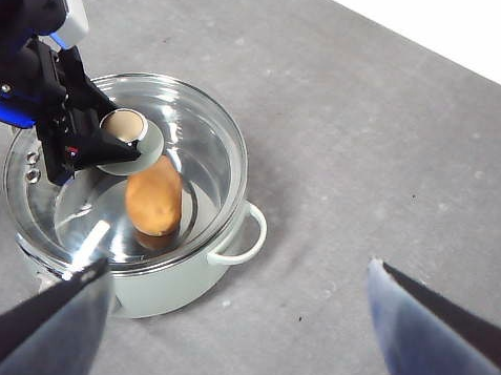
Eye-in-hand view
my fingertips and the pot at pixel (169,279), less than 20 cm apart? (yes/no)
No

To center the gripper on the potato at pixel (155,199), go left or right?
Left

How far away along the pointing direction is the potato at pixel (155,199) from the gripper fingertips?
33.5 cm

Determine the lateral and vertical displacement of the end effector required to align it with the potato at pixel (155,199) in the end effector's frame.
8.8 cm left / 12.6 cm down

